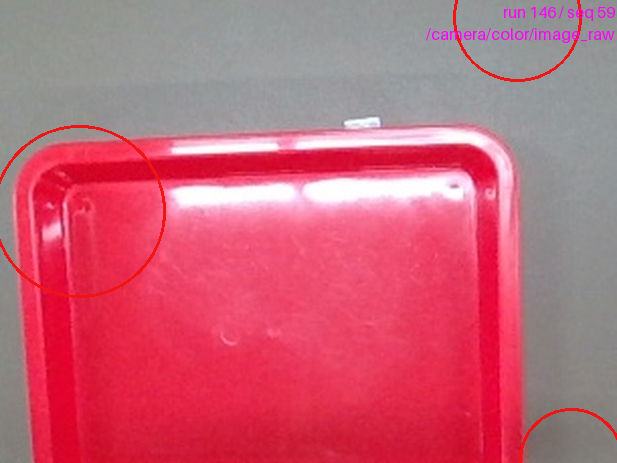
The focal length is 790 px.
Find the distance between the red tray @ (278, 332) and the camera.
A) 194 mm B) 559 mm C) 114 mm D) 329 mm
B
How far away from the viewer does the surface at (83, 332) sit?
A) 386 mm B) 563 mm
B
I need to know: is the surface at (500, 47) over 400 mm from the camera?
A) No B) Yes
B
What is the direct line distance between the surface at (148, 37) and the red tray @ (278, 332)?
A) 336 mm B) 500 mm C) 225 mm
C
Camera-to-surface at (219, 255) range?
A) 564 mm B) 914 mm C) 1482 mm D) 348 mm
A
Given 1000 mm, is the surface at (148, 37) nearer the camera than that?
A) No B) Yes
B
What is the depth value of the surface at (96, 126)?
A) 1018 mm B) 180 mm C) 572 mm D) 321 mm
C
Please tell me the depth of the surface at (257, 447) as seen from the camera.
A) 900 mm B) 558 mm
B
